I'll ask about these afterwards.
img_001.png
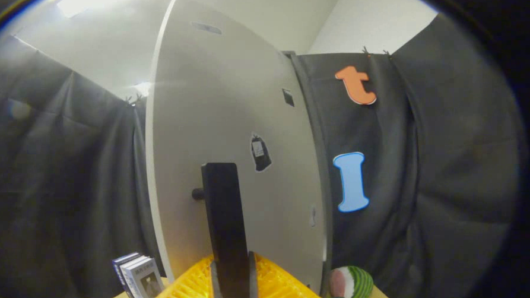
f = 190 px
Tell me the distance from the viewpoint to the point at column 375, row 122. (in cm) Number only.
89.9
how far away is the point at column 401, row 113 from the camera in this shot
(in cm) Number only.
85.6
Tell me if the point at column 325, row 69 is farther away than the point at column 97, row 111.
yes
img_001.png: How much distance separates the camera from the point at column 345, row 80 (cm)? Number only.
96.2
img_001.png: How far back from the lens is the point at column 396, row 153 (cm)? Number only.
84.9
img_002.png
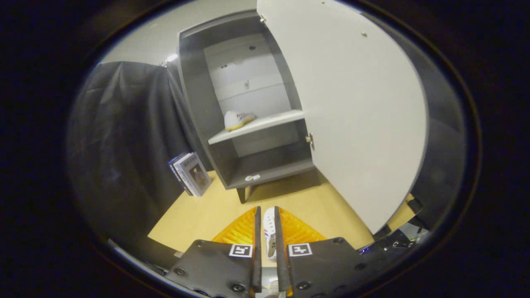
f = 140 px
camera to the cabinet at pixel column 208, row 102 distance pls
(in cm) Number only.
47.2
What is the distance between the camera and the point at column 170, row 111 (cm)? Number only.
82.0
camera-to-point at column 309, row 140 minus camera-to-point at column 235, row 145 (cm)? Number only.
-29.9
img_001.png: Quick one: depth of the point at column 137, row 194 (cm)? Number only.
92.5
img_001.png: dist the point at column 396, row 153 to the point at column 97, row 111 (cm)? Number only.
156.9
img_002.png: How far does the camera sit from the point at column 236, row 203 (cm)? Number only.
56.6
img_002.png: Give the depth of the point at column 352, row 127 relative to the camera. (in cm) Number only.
19.3
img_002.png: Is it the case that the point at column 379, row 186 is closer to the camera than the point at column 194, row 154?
yes
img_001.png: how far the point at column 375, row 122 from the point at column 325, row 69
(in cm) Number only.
43.6
